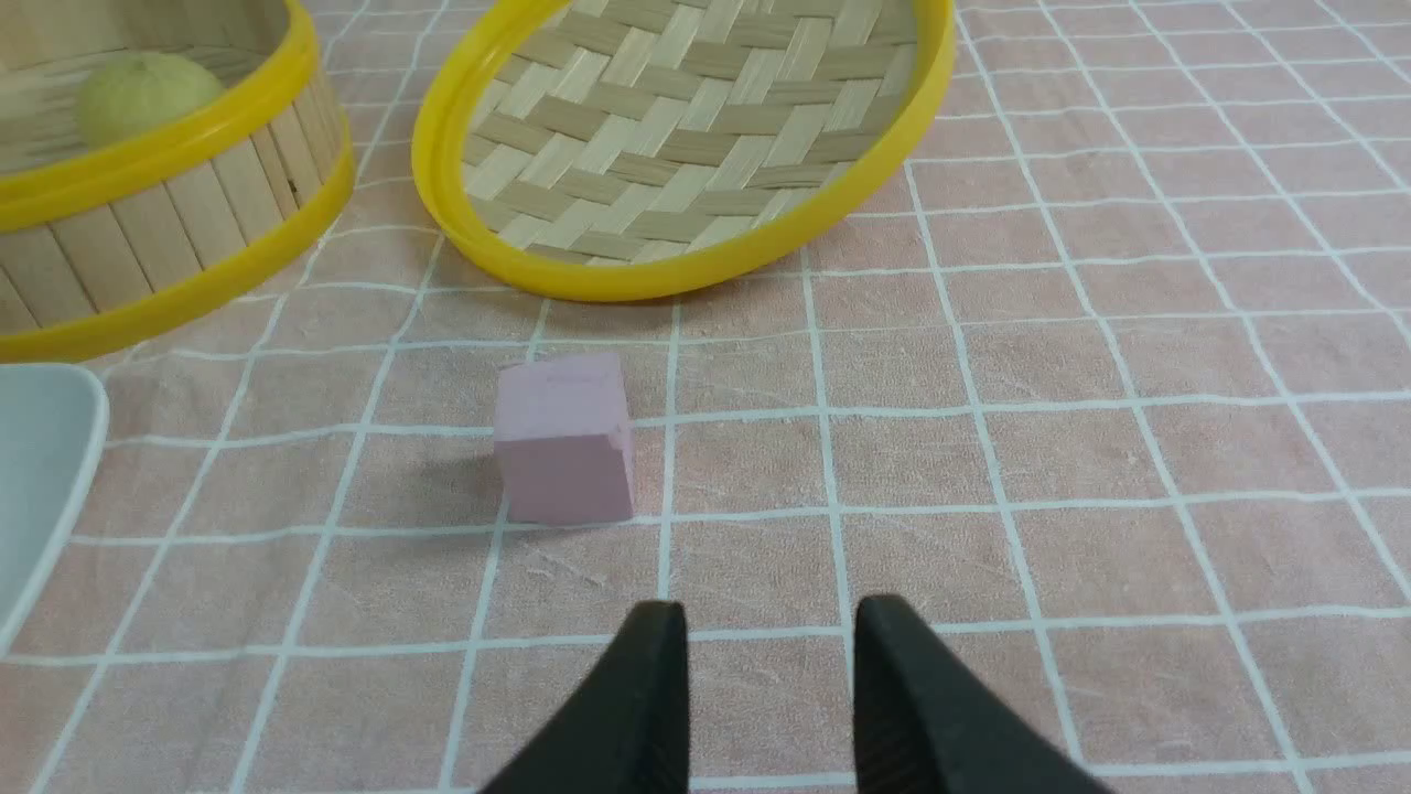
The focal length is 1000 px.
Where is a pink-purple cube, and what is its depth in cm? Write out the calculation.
Position in the image: (566, 438)
Opposite edges: (563, 356), (563, 525)
Size in pixels = 525 - 356 = 169 px
Physical size ≈ 4.8 cm
Depth = focal length · physical size / size in pixels = 1000 · 4.8 / 169 = 28.4 cm
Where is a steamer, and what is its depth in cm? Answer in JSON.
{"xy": [165, 244], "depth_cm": 35.1}
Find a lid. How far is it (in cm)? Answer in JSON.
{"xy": [684, 132], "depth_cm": 41.2}
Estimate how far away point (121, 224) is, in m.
0.338
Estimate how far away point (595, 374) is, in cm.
27.8
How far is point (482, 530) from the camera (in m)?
0.284
